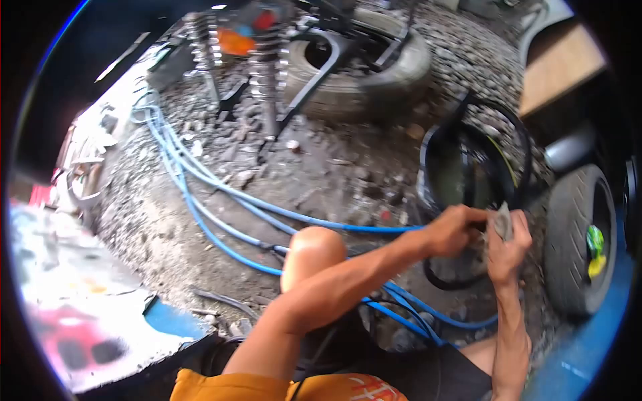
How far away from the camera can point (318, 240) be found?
1.044ft

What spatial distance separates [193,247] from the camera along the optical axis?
64.6 centimetres

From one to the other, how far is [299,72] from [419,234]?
567 mm

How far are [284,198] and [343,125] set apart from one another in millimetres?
309

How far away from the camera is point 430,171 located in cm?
42.2

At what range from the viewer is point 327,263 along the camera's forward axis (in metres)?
0.31

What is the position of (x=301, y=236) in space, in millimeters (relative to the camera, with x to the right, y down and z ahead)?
(-41, 46, 335)

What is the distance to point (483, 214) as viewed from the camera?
25.9 centimetres

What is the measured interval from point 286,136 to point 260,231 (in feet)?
1.12

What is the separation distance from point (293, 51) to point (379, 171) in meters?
0.55

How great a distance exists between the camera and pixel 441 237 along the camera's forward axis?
25.6 cm

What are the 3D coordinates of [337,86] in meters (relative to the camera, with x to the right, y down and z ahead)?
(0.031, -0.333, 0.488)

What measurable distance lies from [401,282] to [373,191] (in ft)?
0.96

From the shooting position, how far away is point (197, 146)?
748 mm

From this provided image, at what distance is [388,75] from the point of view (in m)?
0.49

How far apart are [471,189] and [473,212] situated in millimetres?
148

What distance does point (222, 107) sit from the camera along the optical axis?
46.2 centimetres

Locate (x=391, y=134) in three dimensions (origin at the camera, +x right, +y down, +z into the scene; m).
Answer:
(0.219, -0.251, 0.638)
